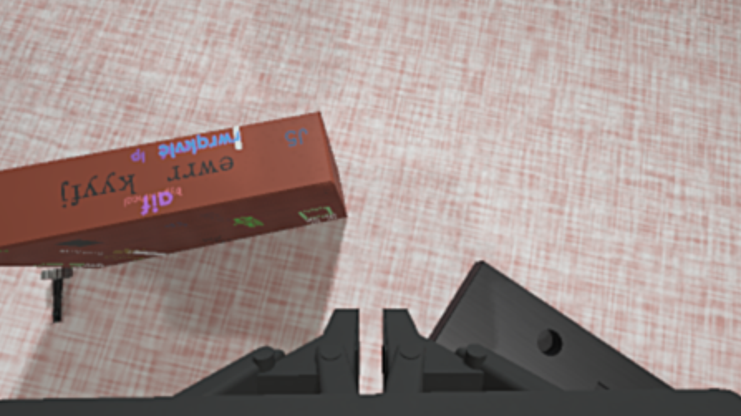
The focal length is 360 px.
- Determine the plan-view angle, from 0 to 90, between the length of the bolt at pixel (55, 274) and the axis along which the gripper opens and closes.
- 81°
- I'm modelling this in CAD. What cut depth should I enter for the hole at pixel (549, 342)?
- 8 millimetres
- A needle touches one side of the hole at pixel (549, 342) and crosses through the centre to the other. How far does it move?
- 10 millimetres
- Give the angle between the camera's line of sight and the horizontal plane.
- 80°
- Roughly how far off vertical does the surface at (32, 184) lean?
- 90°
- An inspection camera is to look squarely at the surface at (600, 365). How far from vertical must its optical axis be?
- 0°
